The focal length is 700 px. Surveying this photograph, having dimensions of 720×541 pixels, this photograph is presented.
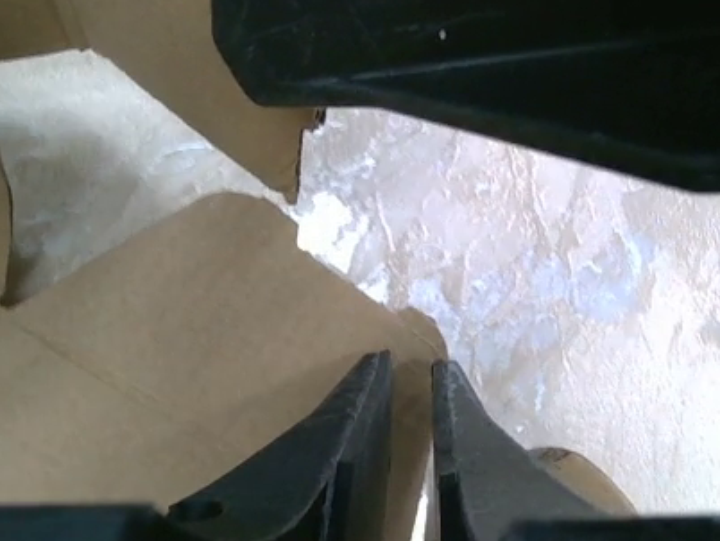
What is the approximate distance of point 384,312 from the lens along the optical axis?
17.3cm

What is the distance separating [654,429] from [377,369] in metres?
0.09

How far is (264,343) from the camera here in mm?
163

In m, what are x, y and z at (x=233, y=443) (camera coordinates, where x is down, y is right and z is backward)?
(0.037, -0.027, -0.155)

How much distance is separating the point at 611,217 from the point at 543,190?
0.91 inches

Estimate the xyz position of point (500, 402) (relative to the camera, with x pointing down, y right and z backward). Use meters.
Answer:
(0.033, 0.036, -0.175)

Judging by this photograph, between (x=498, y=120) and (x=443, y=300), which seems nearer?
(x=498, y=120)

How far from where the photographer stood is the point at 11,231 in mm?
161

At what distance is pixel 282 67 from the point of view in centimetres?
9.2

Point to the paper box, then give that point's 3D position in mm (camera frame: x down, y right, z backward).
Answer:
(137,339), at (15, -47, -156)

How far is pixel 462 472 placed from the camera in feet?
0.28

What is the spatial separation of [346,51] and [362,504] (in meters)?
0.06

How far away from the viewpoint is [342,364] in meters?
0.17

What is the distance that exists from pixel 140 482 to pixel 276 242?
60 mm

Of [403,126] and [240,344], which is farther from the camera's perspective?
[403,126]

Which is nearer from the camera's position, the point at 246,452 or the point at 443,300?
the point at 246,452

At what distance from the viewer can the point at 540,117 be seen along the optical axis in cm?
6.1

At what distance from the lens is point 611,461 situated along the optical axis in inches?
6.97
